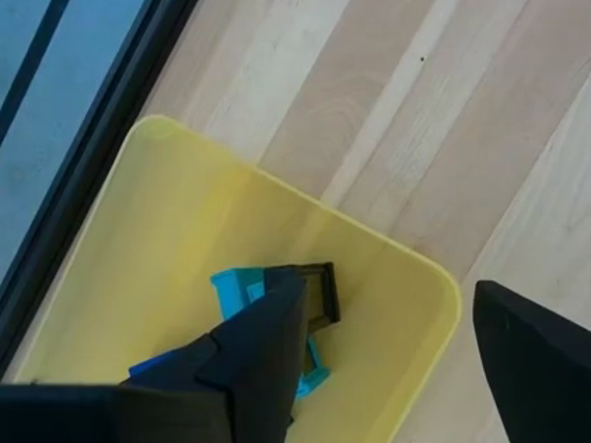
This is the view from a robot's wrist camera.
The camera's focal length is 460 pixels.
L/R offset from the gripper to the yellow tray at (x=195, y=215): 10.9 centimetres left
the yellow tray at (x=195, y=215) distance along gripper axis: 18.1 centimetres
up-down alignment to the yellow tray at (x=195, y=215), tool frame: 4.3 centimetres down
